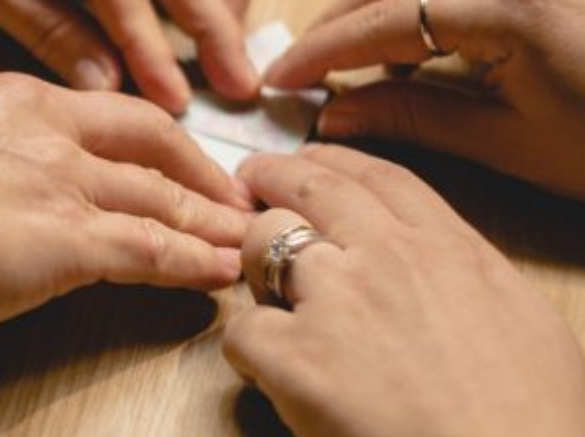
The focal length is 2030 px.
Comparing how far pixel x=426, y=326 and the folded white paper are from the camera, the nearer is pixel x=426, y=326.
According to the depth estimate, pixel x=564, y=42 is 60.7 centimetres from the camera.
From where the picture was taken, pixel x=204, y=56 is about 66.1 centimetres away.
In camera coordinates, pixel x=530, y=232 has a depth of 63.1 centimetres.
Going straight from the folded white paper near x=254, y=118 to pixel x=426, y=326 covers 12.0 centimetres.
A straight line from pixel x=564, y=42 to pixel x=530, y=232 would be 6.2 centimetres long.
